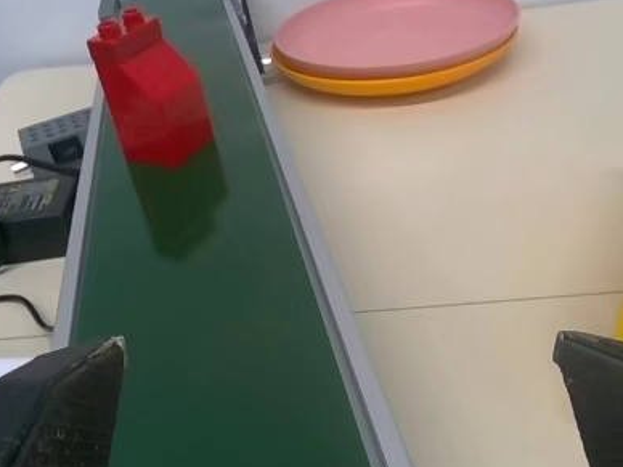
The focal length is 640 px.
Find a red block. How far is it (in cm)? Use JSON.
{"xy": [153, 87], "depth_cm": 28.6}
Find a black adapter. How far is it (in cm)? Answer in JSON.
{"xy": [31, 207], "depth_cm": 37.2}
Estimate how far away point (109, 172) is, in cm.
31.0
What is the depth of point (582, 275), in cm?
29.3
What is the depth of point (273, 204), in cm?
26.4
